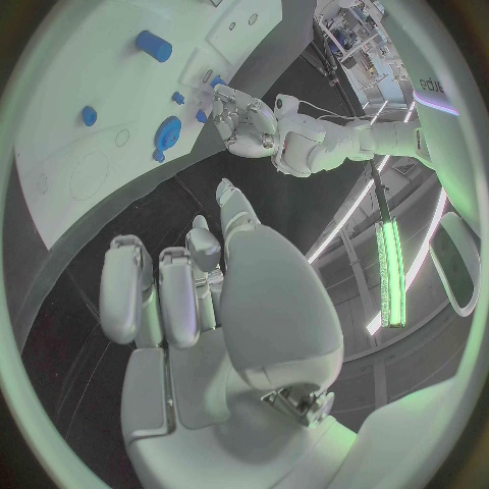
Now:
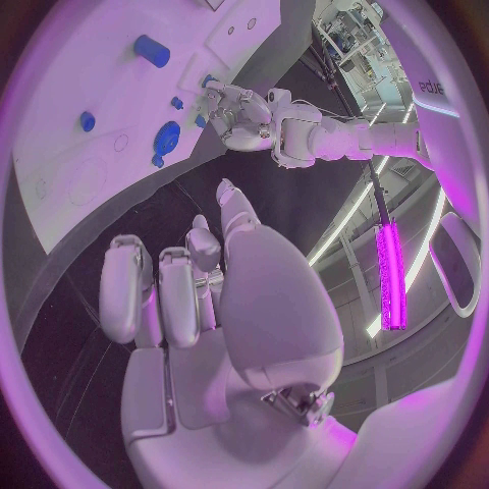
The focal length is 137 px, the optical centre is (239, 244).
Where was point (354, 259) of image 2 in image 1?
[354, 256]
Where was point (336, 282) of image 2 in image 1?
[336, 279]
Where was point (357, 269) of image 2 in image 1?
[357, 266]
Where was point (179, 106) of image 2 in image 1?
[180, 101]
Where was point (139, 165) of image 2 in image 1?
[140, 160]
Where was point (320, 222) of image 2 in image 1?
[320, 219]
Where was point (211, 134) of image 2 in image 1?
[212, 131]
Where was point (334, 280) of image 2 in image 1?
[334, 277]
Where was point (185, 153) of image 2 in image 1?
[186, 148]
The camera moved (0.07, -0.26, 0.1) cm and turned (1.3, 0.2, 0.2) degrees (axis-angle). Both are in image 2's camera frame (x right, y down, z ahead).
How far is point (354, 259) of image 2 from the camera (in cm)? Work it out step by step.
Same point in image 1: (354, 256)
Lens distortion: too large to triangulate
Estimated depth ≈ 204.0 cm
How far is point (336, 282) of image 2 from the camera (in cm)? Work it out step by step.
Same point in image 1: (336, 279)
Lens distortion: too large to triangulate
Estimated depth ≈ 245.1 cm
